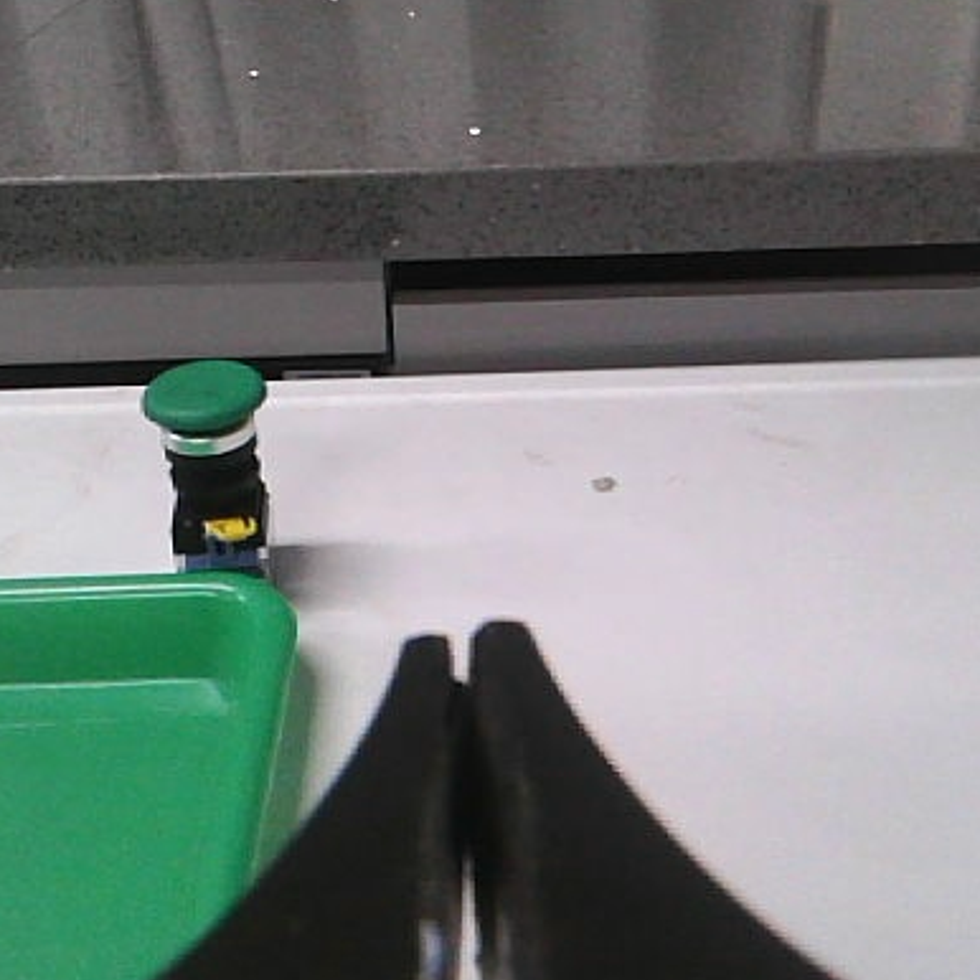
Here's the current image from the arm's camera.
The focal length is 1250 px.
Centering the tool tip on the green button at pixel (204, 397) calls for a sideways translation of 8.3 cm left.
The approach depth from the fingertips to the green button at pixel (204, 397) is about 26.4 cm.
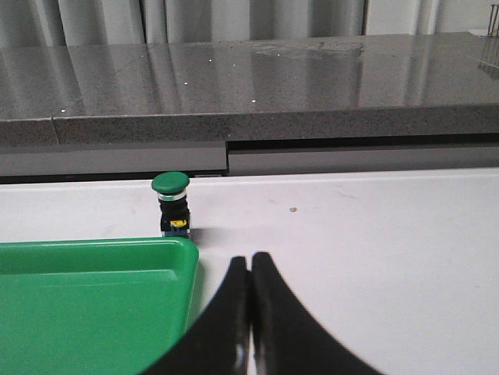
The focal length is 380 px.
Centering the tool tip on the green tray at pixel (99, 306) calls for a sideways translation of 13.7 cm left.
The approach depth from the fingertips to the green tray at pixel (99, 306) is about 18.7 cm.
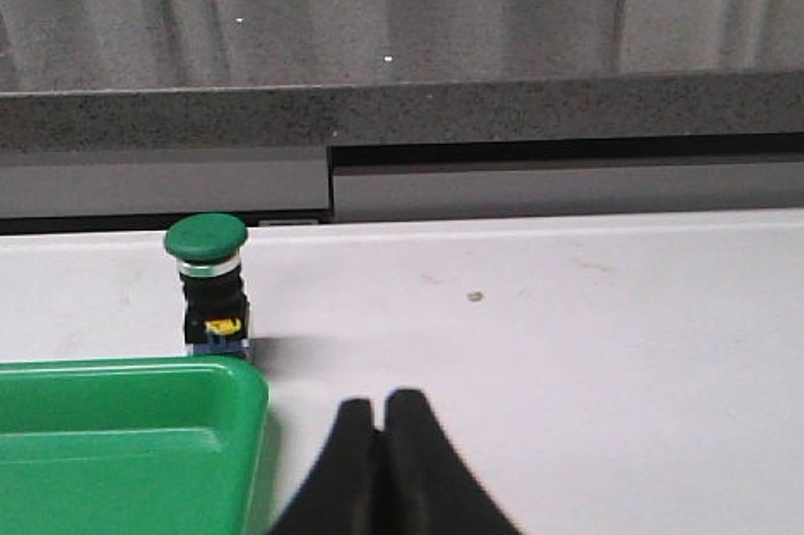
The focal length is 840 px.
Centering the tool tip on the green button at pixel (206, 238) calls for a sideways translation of 8.3 cm left.
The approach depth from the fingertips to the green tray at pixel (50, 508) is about 18.7 cm.
